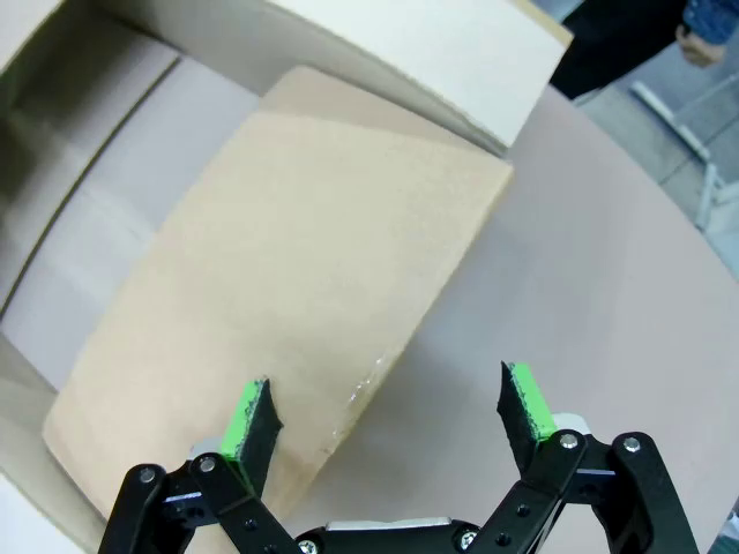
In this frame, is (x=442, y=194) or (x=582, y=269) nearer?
(x=442, y=194)

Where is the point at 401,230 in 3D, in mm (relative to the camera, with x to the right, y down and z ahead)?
(12, -21, 159)

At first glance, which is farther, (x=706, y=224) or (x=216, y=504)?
(x=706, y=224)

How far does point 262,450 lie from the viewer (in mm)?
119

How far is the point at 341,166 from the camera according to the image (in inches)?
6.65

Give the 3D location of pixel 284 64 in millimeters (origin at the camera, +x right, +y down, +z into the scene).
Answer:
(-47, -123, 208)

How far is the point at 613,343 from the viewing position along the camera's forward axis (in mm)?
274

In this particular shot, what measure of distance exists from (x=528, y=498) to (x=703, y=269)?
13.80 inches

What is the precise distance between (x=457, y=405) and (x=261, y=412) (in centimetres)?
16.1

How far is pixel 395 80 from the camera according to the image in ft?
0.55

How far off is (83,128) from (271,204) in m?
0.20

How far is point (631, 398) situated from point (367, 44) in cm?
29.7

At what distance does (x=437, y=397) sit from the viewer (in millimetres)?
255

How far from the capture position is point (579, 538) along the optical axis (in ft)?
0.83

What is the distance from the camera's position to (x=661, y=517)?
0.06 m

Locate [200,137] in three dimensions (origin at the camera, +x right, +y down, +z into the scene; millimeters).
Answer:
(-113, -99, 255)

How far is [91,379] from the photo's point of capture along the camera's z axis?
0.16 metres

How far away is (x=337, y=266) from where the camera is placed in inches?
6.21

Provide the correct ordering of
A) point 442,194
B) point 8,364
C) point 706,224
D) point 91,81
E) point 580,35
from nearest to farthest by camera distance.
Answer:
point 442,194, point 8,364, point 91,81, point 580,35, point 706,224

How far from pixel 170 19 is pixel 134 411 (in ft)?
0.79

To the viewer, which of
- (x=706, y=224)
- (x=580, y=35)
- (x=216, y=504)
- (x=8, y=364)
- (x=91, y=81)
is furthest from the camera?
(x=706, y=224)

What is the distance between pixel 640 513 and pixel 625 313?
249 mm

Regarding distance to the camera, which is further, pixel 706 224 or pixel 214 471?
pixel 706 224
